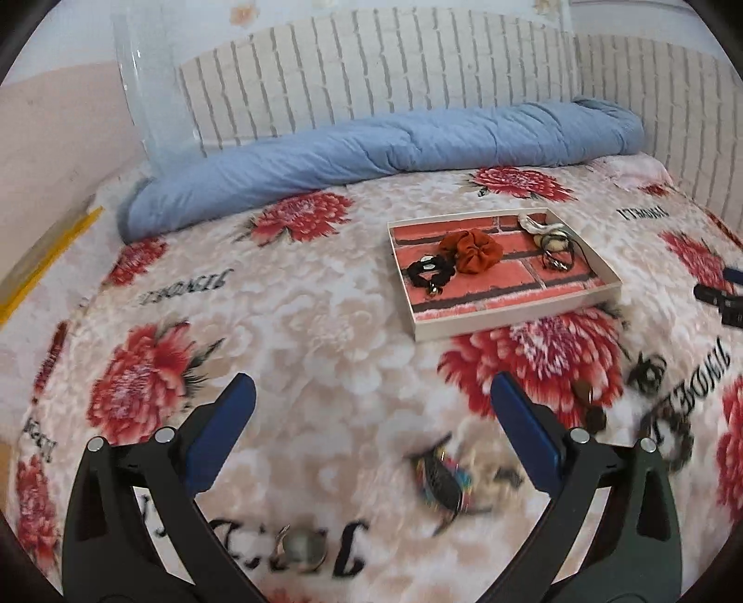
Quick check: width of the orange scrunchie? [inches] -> 2.8
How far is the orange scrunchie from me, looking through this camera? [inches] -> 15.9
